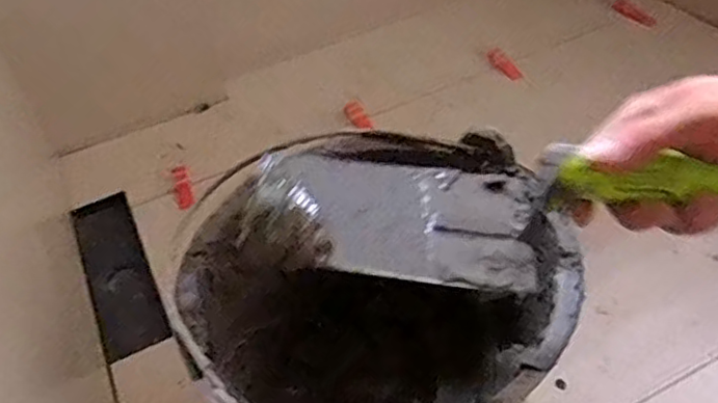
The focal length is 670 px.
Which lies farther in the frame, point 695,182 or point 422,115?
point 422,115

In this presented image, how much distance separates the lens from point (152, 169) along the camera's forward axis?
1056 mm

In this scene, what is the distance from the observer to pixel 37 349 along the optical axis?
0.809 metres

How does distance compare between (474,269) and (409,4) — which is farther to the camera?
(409,4)

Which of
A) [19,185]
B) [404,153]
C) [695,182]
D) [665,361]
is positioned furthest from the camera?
[19,185]

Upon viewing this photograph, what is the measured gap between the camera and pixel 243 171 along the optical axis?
0.639m

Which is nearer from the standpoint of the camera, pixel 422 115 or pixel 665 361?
pixel 665 361

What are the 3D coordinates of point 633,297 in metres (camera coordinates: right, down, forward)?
(0.322, 0.113, 0.790)

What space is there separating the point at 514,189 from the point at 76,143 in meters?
0.911

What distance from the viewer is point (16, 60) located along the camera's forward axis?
104.8 centimetres

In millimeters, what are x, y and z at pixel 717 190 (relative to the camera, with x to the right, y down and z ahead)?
(201, -6, 375)

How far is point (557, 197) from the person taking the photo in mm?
394

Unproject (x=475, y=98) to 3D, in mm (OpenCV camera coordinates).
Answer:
(196, -174, 1128)

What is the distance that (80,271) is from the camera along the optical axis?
92.5cm

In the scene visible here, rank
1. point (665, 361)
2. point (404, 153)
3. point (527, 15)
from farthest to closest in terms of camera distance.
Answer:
1. point (527, 15)
2. point (665, 361)
3. point (404, 153)

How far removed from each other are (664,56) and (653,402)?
80.2 centimetres

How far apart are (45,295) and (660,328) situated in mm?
753

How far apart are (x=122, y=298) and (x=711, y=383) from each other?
71.8cm

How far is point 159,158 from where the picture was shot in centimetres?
107.4

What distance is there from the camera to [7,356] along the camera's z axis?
793 millimetres

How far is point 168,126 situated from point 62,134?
6.65 inches

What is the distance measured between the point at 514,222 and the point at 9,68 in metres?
0.905

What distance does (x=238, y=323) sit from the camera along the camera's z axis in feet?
1.956
